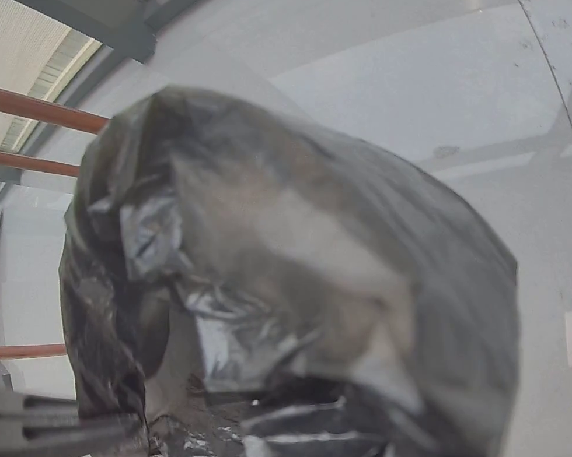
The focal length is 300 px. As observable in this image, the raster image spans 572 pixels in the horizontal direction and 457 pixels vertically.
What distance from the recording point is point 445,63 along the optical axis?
1.084ft

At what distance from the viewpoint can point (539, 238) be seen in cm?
26.6

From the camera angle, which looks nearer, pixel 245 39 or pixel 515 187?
pixel 515 187

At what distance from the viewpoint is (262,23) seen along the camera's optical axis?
51.3 centimetres

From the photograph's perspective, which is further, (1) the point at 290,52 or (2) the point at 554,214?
(1) the point at 290,52

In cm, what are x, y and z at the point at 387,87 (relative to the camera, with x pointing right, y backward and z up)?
(13.5, -37.4, 19.4)

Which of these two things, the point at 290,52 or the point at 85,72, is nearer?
the point at 290,52

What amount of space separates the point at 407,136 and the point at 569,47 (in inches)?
10.00

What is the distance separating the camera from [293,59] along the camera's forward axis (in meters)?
0.464

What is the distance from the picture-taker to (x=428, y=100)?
342 mm

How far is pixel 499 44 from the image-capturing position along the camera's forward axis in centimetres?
29.0

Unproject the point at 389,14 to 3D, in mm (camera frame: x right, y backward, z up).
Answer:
(147, -377, 325)

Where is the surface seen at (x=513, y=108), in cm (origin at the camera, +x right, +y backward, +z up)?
(27.0, -28.4, 14.5)

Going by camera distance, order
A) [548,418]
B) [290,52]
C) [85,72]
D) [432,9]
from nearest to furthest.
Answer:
[548,418], [432,9], [290,52], [85,72]

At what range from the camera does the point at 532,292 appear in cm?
26.6

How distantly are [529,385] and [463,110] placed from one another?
0.342 m

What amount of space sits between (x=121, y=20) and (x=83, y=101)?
52.2 cm

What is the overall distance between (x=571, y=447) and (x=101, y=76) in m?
1.436

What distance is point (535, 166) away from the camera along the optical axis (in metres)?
0.270

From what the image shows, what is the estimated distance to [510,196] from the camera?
28.6cm

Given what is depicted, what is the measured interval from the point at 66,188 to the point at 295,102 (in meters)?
0.962

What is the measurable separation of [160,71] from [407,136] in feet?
2.110

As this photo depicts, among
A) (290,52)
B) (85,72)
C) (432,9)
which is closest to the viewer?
(432,9)
